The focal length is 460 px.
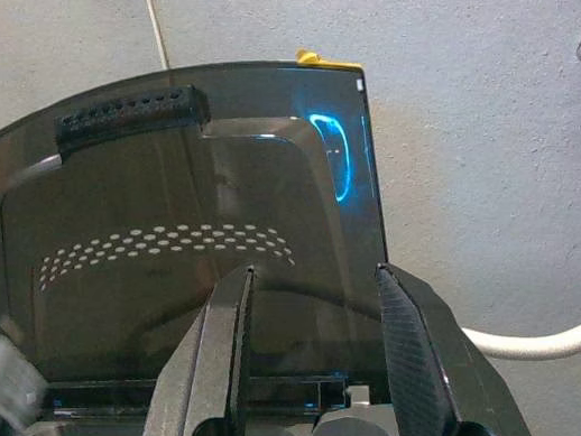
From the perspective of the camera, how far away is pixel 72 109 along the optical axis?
43.6 centimetres

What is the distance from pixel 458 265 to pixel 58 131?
466mm

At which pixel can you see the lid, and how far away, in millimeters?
(178, 247), 425 millimeters

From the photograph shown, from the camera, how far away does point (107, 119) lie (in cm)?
42.7

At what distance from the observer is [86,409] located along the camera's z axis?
0.415m

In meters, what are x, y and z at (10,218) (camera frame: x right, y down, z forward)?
(-0.289, 0.000, 0.454)

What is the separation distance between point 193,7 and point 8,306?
40.9cm

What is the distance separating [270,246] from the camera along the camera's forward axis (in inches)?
15.86

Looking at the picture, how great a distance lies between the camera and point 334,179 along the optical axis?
385 mm

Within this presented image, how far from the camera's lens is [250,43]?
0.557 meters

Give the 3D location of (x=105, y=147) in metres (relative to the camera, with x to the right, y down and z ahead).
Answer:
(-0.178, -0.069, 0.430)

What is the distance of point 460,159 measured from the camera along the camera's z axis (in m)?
0.540

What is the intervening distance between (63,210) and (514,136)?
49.9 cm

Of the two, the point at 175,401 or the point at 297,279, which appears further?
the point at 297,279

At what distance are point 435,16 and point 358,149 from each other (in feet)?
0.824

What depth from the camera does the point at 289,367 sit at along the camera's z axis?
0.397 metres

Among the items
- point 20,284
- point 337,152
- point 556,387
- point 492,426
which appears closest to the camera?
point 492,426

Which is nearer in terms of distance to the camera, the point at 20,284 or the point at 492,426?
the point at 492,426
